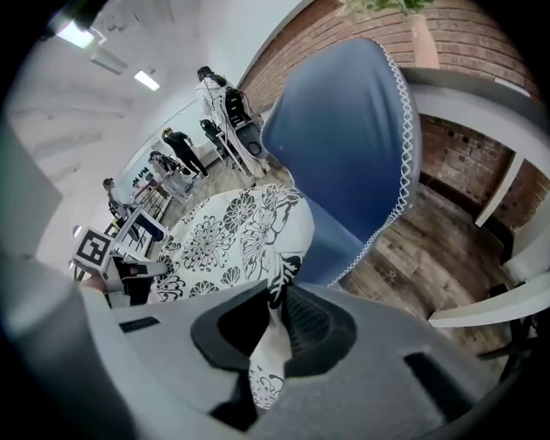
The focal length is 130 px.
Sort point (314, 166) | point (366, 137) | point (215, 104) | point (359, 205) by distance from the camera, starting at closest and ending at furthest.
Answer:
1. point (366, 137)
2. point (359, 205)
3. point (314, 166)
4. point (215, 104)

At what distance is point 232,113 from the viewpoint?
1102mm

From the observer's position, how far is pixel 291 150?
1.171 ft

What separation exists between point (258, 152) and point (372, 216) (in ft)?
4.85

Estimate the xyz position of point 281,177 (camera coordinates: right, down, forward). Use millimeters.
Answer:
(54, -468, 1474)

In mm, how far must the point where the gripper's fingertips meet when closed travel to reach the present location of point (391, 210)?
231

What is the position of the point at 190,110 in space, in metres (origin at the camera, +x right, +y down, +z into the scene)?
(-2.574, -3.196, 2.777)

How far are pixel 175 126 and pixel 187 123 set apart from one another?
40.1 cm

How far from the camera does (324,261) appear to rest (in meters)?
0.30

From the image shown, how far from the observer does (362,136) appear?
17.0 centimetres

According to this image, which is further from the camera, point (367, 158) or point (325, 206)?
point (325, 206)

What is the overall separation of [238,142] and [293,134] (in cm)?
125.2

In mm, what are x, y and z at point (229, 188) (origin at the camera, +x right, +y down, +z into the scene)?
(-751, -456, 1948)

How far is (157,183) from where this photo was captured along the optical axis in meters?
2.67

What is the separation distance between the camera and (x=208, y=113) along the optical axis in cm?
105.6

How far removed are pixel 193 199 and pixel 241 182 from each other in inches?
56.22

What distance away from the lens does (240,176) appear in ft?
6.78

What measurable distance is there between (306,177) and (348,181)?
0.15 metres

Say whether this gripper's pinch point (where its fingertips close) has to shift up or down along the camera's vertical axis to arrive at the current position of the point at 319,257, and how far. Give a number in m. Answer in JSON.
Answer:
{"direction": "down", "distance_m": 0.049}

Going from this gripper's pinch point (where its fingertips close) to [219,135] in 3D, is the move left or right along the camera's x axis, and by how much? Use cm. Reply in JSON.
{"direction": "left", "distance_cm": 77.0}

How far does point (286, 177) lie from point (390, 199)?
131.7 centimetres

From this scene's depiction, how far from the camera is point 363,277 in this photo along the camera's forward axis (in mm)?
532

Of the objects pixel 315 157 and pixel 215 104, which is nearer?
pixel 315 157

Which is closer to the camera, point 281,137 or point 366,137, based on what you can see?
point 366,137

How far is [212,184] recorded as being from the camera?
2.55m

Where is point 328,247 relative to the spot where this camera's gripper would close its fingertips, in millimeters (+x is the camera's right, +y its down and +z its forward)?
(142, 24, 213)

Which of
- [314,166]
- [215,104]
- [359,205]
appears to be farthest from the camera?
[215,104]
